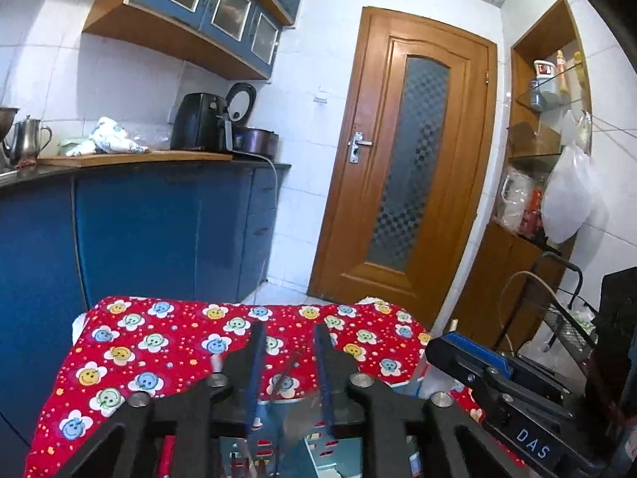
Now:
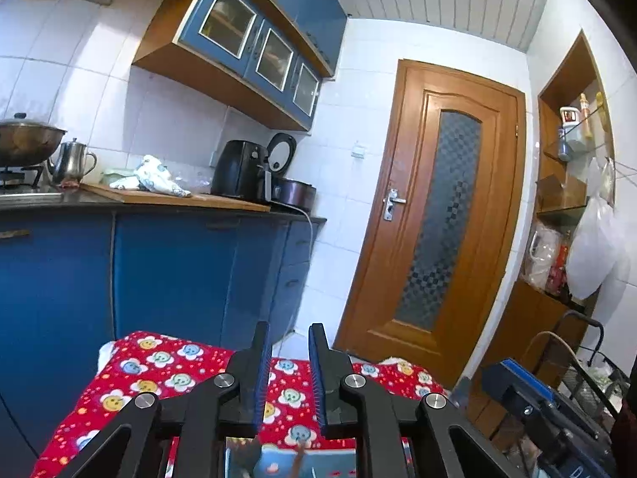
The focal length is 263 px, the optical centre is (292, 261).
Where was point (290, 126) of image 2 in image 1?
[249, 76]
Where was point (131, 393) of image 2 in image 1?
[106, 362]
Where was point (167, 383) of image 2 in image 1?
[140, 346]
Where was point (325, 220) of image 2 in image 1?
[289, 166]
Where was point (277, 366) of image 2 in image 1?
[251, 314]
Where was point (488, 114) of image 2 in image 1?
[457, 61]
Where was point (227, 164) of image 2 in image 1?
[186, 118]
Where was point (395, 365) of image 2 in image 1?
[372, 305]
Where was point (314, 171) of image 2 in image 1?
[276, 118]
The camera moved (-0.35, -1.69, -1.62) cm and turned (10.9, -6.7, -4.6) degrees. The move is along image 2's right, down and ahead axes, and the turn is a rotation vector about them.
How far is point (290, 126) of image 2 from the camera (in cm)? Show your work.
Same point in image 1: (249, 76)
Lens distortion: too large to triangulate
Depth by eye ≈ 149.7 cm
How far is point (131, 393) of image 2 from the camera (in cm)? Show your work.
Same point in image 1: (106, 362)
Lens distortion: too large to triangulate
Depth by eye ≈ 25.3 cm
